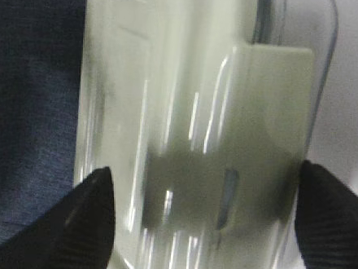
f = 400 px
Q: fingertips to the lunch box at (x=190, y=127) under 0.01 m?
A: no
